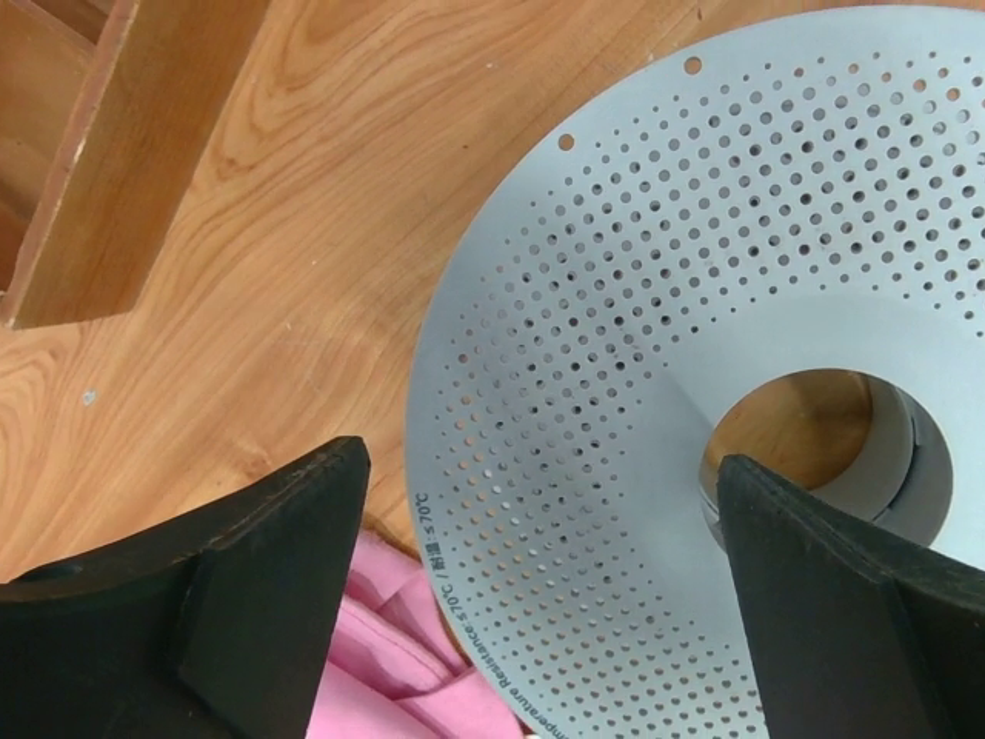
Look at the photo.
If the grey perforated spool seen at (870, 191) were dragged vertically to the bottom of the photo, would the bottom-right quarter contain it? yes
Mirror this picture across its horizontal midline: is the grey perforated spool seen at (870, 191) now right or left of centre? right
